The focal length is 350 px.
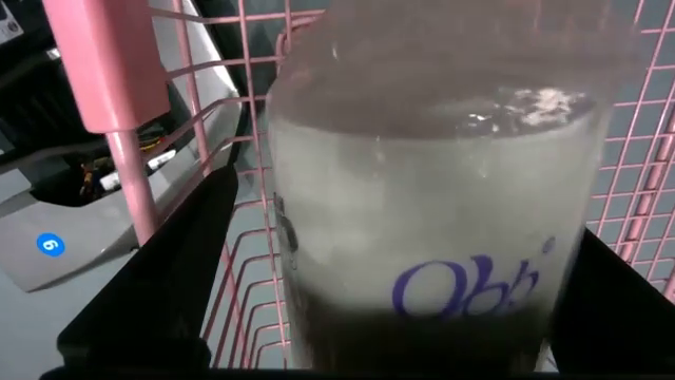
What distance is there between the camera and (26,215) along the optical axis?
1.978ft

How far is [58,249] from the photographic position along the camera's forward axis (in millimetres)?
633

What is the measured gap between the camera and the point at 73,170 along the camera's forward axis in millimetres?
688

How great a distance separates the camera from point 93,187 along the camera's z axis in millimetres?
657

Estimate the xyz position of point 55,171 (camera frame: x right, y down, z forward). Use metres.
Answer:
(-0.548, -0.041, 0.689)

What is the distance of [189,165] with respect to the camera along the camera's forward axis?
61.1cm

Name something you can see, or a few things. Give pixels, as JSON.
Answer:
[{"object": "clear bottle", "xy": [431, 158]}]

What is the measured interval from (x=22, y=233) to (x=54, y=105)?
0.812ft

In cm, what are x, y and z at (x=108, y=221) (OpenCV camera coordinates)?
(-40.9, 5.3, 63.5)

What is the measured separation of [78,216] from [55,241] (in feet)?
0.210

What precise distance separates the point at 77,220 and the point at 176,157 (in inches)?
8.33

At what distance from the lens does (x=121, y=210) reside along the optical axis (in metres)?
0.631

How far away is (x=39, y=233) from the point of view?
0.615 meters

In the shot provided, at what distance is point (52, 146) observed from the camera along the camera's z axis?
518mm
